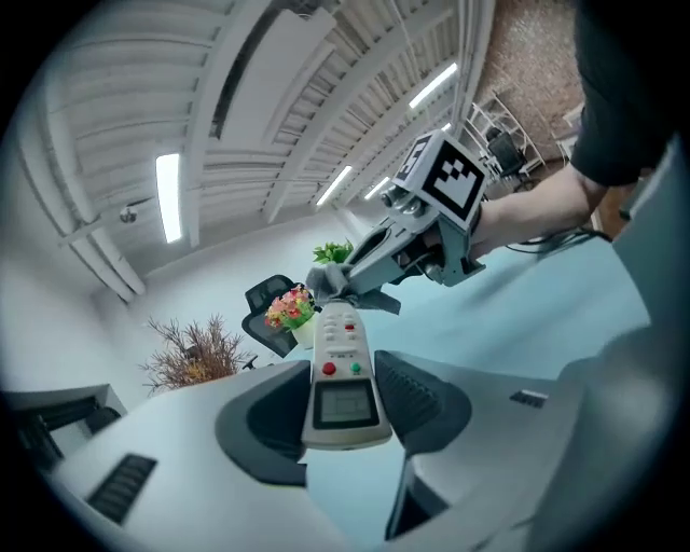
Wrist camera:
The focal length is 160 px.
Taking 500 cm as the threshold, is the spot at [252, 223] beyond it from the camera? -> No.
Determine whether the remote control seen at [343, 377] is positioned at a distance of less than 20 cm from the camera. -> Yes.
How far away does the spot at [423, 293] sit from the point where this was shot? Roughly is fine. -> 33 cm.
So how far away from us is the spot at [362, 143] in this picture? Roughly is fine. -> 359 cm.
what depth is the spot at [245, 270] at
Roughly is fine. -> 302 cm.
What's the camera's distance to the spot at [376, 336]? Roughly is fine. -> 30 cm.
